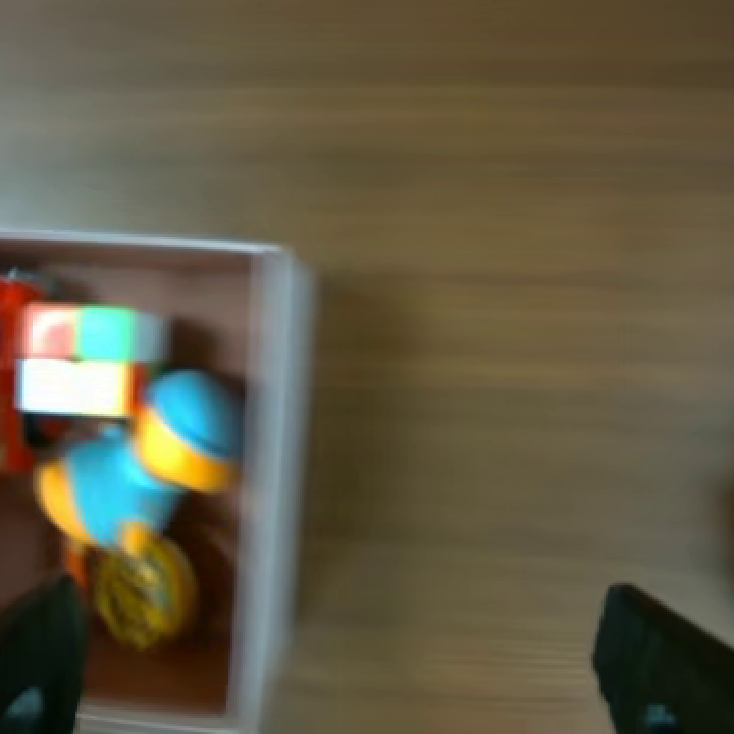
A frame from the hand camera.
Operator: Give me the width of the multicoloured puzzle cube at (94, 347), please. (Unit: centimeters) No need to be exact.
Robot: 6 centimeters
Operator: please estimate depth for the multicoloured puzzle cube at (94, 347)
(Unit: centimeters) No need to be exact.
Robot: 29 centimeters
